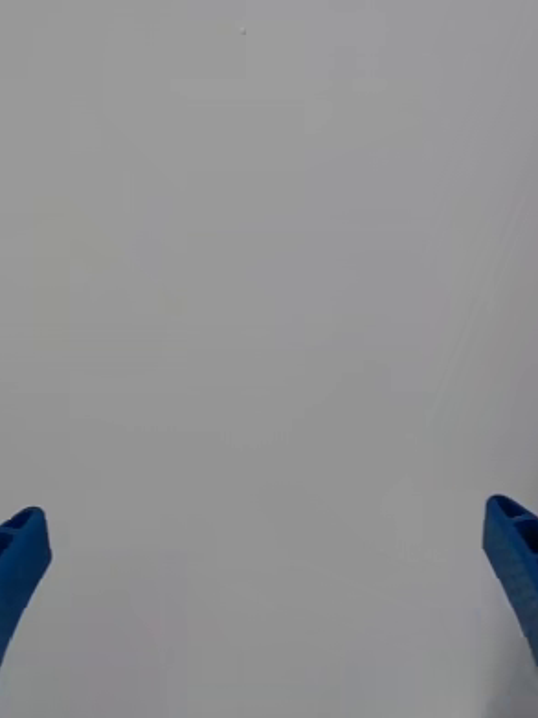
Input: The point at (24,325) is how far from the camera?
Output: 21.5 centimeters.
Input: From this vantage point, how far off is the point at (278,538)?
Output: 32.7 centimeters.
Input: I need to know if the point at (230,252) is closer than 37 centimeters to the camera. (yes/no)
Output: Yes.
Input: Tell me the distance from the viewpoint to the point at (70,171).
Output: 22.1 centimeters.
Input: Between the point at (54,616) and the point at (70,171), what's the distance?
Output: 14.2 centimeters.
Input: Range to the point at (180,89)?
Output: 25.3 centimeters.
